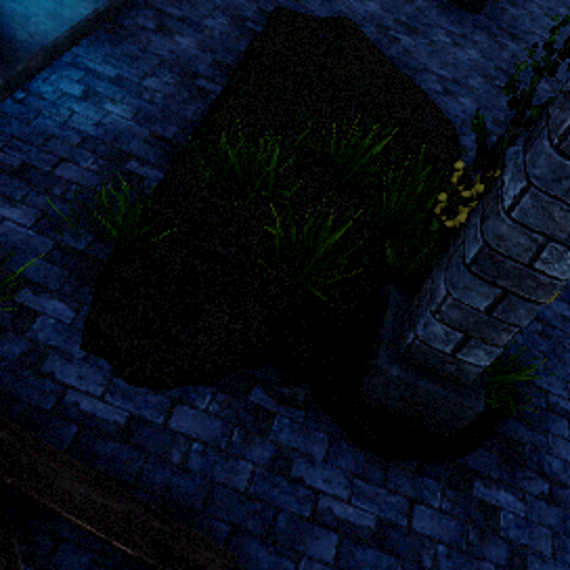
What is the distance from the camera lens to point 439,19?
923cm

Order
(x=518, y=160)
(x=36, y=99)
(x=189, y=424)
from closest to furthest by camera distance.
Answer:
(x=518, y=160) → (x=189, y=424) → (x=36, y=99)

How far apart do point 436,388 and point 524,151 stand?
4.87 ft

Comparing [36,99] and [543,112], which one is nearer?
[543,112]

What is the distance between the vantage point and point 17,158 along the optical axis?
4.79 m

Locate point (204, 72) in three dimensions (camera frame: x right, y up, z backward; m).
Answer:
(-0.75, 2.03, -6.33)

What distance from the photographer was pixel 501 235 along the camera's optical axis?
321 centimetres

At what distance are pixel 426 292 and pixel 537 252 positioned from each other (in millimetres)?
844

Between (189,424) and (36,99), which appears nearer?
(189,424)

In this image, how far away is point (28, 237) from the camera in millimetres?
4350

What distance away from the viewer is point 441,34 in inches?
350

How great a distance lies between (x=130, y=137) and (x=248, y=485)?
297cm

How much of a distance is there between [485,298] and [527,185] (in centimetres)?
70

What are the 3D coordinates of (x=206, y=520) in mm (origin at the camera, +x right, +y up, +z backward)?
(-393, -1200, -3503)

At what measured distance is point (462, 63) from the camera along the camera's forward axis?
27.8ft

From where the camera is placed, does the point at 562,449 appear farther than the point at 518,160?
Yes

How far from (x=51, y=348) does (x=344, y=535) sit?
6.35ft

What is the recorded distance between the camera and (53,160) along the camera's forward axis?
4890 millimetres

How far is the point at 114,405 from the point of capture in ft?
12.4

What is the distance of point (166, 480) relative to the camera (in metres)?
3.58

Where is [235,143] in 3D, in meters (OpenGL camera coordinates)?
(-0.39, 1.17, -5.51)

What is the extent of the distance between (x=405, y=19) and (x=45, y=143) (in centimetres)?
571

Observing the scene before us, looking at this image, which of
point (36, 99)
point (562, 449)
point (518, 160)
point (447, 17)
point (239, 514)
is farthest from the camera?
point (447, 17)
